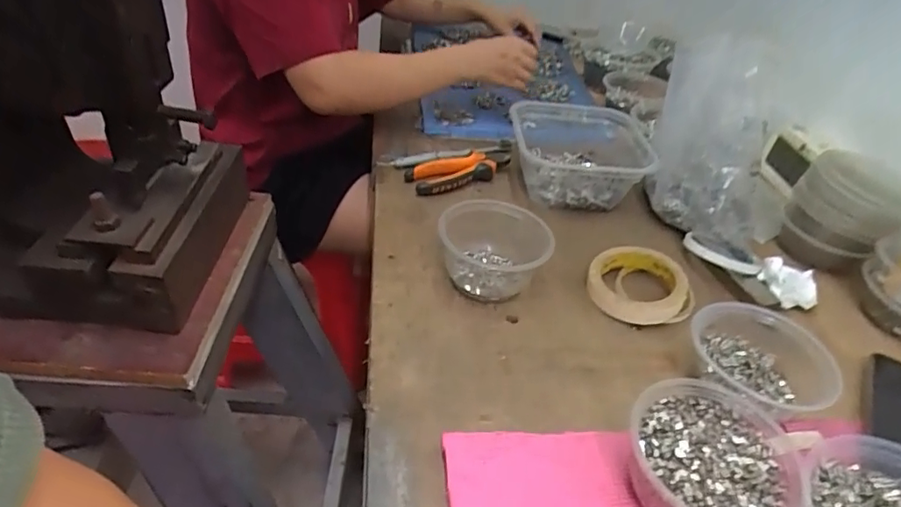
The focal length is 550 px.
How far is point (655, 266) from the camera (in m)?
0.568
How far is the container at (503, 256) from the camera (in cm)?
57.6
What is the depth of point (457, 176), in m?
0.712
